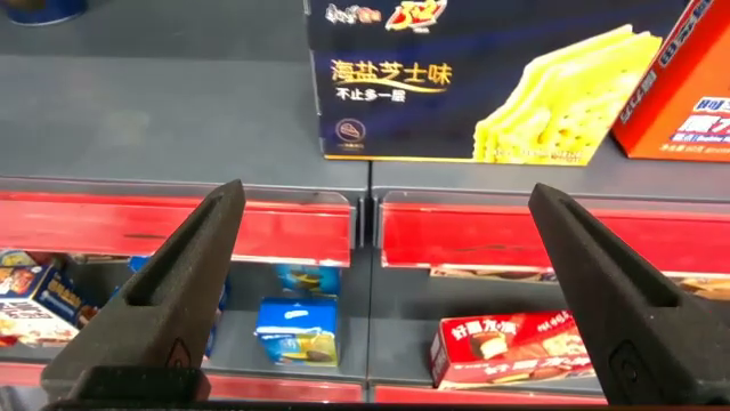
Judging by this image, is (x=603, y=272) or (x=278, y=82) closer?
(x=603, y=272)

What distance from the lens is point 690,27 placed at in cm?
18.5

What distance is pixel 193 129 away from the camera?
0.843 feet

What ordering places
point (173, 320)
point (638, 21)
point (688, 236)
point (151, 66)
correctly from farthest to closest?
point (151, 66)
point (688, 236)
point (638, 21)
point (173, 320)

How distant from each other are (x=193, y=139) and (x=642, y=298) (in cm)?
25.3

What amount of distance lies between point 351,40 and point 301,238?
0.116 m

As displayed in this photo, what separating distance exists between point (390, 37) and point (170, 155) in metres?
0.162

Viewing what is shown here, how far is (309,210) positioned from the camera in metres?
0.222

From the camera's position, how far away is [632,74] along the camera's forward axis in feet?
0.602

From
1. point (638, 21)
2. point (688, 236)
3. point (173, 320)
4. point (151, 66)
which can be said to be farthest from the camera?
point (151, 66)

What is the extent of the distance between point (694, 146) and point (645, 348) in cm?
21.6

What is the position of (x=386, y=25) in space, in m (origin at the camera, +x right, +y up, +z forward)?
(0.010, 0.082, 0.171)

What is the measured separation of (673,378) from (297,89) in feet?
0.871

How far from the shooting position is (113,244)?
236mm

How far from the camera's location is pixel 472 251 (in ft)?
0.754

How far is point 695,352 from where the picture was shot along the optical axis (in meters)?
0.066

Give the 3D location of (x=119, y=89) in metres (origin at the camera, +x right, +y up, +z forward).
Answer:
(-0.189, 0.089, 0.287)

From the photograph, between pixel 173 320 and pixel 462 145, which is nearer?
pixel 173 320

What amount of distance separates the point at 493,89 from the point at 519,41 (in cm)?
2.6

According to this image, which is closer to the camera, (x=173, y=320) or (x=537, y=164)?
(x=173, y=320)

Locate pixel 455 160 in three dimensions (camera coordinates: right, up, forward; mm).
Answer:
(57, 28, 232)

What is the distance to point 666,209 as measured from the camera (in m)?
0.217

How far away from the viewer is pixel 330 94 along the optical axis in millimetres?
199
